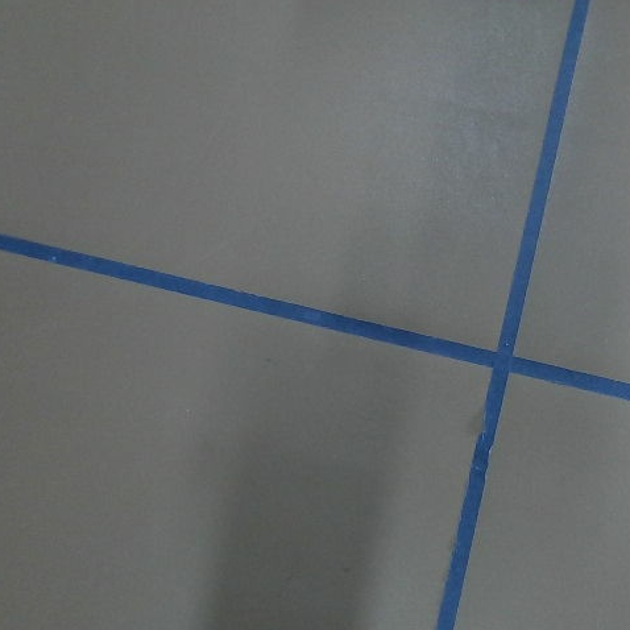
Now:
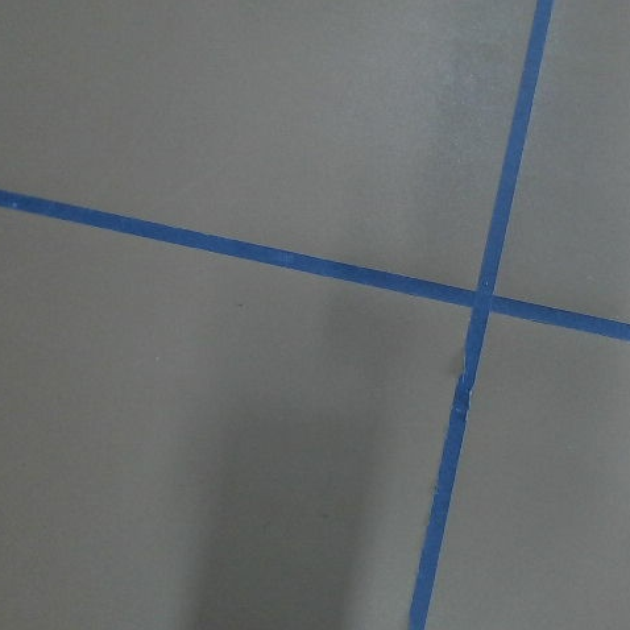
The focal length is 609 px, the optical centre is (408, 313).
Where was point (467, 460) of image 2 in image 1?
[485, 518]
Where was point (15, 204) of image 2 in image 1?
[54, 258]
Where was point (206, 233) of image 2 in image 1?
[237, 290]
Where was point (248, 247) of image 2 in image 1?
[277, 304]
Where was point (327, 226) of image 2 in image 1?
[354, 285]
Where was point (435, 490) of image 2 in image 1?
[454, 547]
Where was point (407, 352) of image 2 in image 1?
[429, 410]
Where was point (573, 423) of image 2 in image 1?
[589, 483]
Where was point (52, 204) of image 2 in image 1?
[89, 259]
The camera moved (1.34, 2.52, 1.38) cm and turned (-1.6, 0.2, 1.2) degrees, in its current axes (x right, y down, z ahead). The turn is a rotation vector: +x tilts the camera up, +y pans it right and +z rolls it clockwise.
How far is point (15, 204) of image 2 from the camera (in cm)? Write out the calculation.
Same point in image 1: (54, 258)
Lens distortion: small
Without the rotation = (54, 258) rotated by (1.6, -0.2, -1.2) degrees = (49, 248)
Disparity in y = 248 - 204 = 44 px
Pixels from centre = 248 - 313 = -65 px
Depth = (focal length × move down - pixels from centre × move ahead) / disparity = (609 × 2.52 - (-65) × 1.38) / 44 = (1534.68 - (-89.7)) / 44 = 1624.38 / 44 = 36.9 cm
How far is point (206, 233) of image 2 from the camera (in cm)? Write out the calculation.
Same point in image 1: (237, 290)
Lens distortion: small
Without the rotation = (237, 290) rotated by (1.6, -0.2, -1.2) degrees = (234, 277)
Disparity in y = 277 - 233 = 44 px
Pixels from centre = 277 - 313 = -36 px
Depth = (focal length × move down - pixels from centre × move ahead) / disparity = (609 × 2.52 - (-36) × 1.38) / 44 = (1534.68 - (-49.68)) / 44 = 1584.36 / 44 = 36.0 cm
